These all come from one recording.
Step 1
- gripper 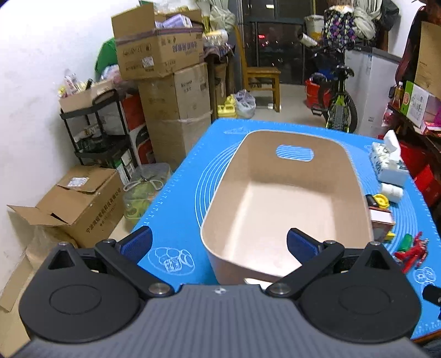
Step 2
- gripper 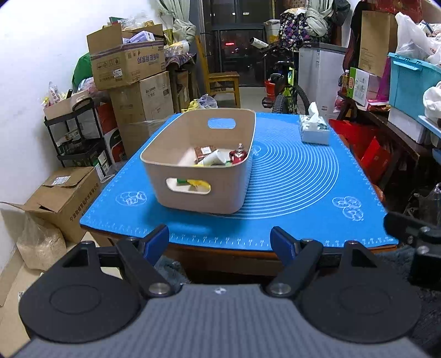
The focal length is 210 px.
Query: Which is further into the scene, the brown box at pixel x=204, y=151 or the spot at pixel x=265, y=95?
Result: the spot at pixel x=265, y=95
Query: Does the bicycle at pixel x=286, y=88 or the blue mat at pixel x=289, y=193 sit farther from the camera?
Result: the bicycle
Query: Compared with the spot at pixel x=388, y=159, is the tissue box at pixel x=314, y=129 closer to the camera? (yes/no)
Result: yes
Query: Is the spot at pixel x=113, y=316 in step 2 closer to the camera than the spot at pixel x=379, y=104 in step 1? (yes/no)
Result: yes
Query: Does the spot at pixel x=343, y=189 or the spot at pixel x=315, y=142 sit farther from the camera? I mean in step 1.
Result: the spot at pixel x=315, y=142
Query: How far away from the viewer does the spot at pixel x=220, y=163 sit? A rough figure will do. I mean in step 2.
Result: approx. 47 cm
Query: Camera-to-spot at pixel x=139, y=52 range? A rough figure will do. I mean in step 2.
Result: approx. 96 cm
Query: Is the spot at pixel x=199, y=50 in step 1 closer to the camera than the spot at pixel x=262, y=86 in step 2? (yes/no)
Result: yes
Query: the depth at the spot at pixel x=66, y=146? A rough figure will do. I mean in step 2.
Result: approx. 105 cm
